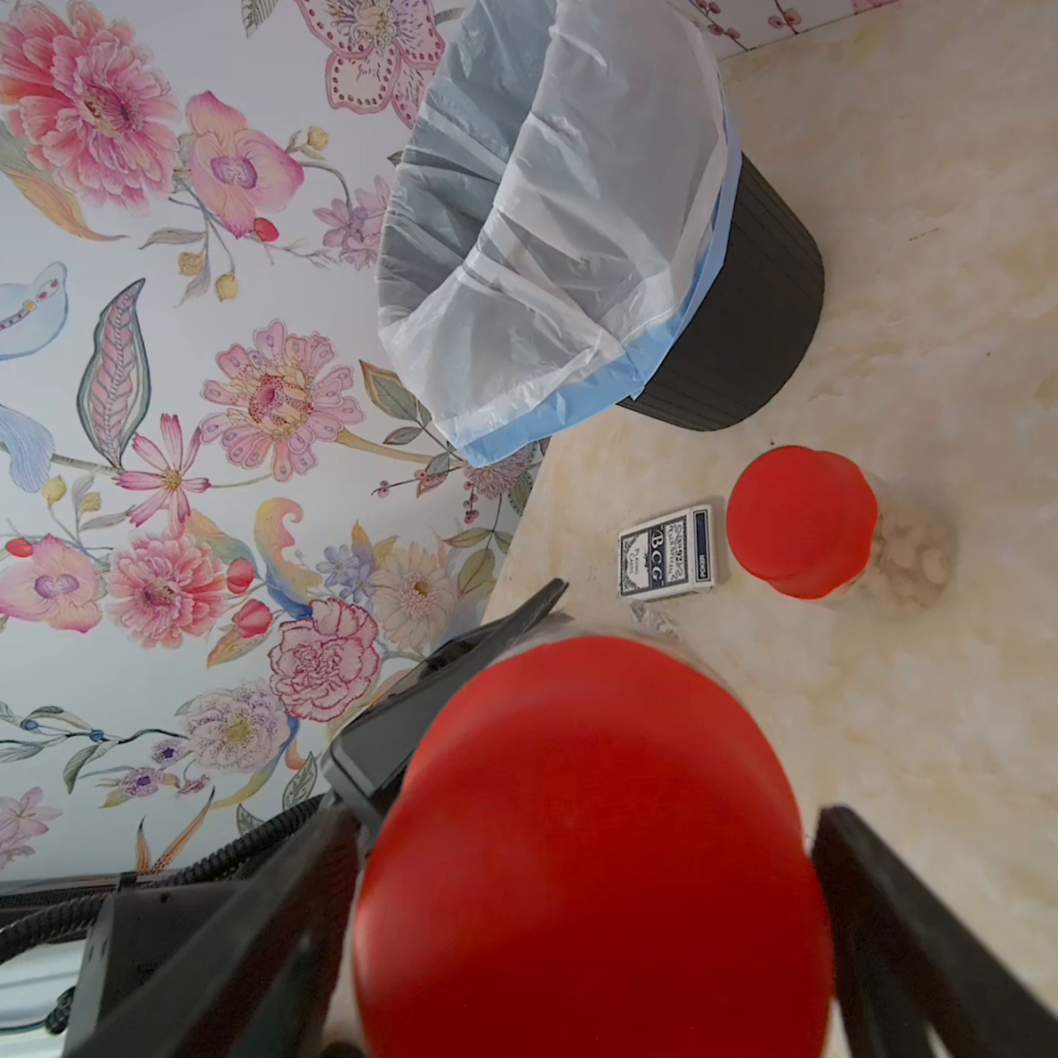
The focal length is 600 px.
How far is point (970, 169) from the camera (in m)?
0.390
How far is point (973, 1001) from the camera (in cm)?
6.0
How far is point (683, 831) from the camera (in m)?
0.075
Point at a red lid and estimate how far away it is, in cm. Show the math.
Pixel: (800, 509)
Endpoints: (728, 504), (872, 539)
Apparent size = sqrt((872 - 728)^2 + (539 - 504)^2) = 148 px
Real size ≈ 7.1 cm
Depth = focal length * real size / apparent size = 600 * 7.1 / 148 = 28.8 cm
